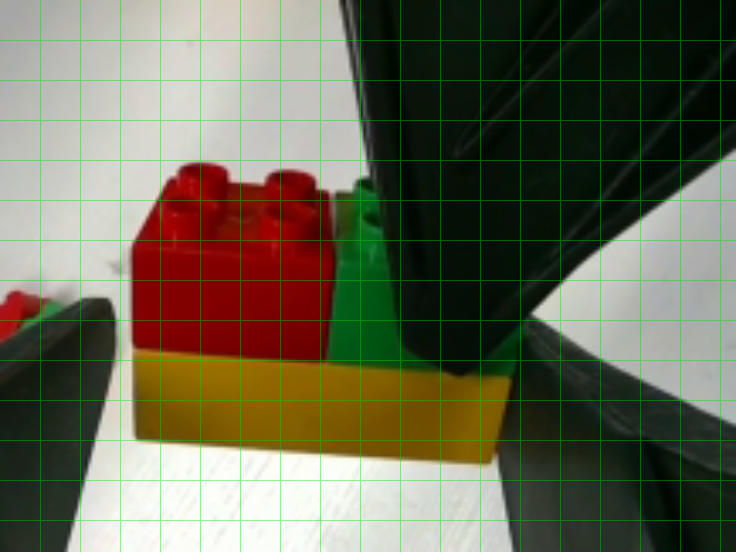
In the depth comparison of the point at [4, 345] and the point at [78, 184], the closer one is the point at [4, 345].
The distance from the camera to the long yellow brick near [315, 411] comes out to 0.123 m.
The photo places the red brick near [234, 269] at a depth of 0.110 m.
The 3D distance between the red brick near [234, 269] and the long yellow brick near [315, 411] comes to 0.030 m.
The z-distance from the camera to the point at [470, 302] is 0.107 m.
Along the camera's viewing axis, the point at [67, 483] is 0.123 m out.
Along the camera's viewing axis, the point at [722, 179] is 0.354 m out.
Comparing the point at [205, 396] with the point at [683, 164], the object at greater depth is the point at [205, 396].
